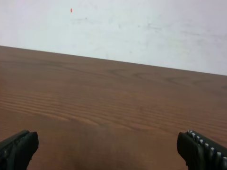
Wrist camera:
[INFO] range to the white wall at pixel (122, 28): 0.556 m
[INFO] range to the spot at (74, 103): 0.369 m
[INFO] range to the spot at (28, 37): 0.597 m
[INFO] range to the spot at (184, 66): 0.614 m
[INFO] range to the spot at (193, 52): 0.582 m
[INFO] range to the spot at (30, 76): 0.448 m
